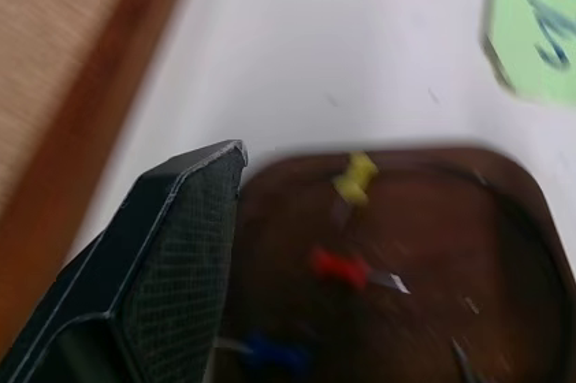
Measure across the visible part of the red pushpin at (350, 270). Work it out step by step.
Physical span ≈ 2.7 cm
Edge pixels: (311, 258), (405, 288)
Span in the image = sqrt((405 - 311)^2 + (288 - 258)^2) = 99 px
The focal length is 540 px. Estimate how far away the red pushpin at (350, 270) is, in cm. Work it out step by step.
Distance from the camera = focal length * physical span / span in the image = 540 * 2.7 / 99 = 14.7 cm
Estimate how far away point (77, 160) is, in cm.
16.5
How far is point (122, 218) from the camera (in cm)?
6.8
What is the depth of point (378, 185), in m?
0.168
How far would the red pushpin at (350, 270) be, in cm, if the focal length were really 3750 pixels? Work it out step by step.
Distance from the camera = focal length * physical span / span in the image = 3750 * 2.7 / 99 = 102.3 cm
